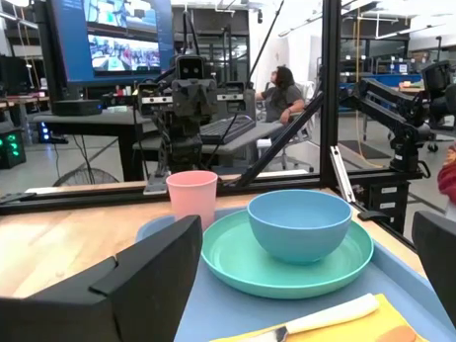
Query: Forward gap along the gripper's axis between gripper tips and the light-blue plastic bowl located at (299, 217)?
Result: 0.351 metres
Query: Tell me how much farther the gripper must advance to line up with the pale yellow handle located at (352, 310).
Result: 0.182 metres
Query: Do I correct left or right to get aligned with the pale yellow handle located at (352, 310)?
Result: Right
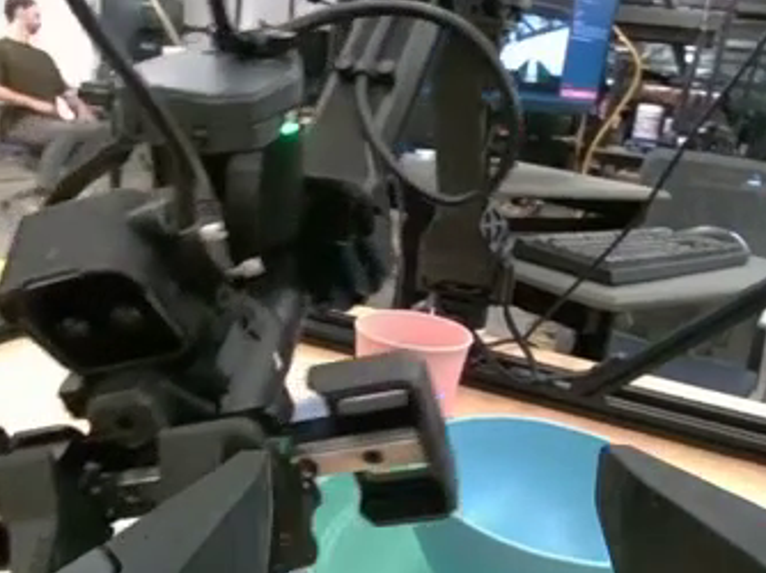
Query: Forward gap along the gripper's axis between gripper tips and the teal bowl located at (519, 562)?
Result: 0.177 metres
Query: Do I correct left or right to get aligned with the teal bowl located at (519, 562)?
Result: Right
